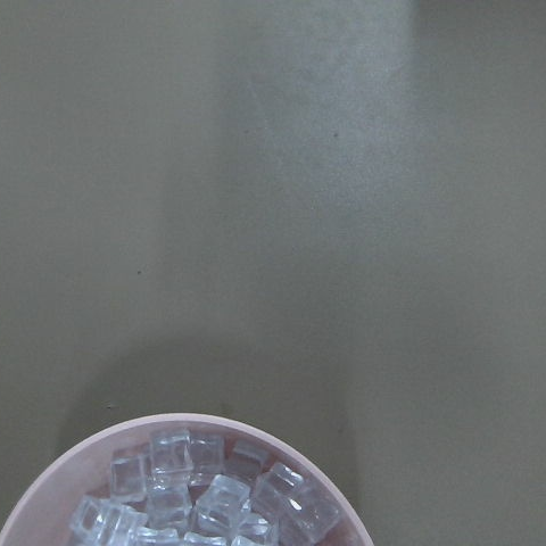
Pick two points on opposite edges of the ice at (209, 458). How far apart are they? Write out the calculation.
True span ≈ 1.8 cm
Opposite edges: (191, 458), (223, 458)
Span in the image = 223 - 191 = 32 px
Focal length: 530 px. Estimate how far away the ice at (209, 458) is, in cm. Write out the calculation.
Distance = focal length * true span / span in the image = 530 * 1.8 / 32 = 29.8 cm
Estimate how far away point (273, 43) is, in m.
0.405
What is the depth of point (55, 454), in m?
0.362
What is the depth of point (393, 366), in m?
0.347
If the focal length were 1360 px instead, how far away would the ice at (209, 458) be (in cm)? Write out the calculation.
Distance = focal length * true span / span in the image = 1360 * 1.8 / 32 = 76.5 cm
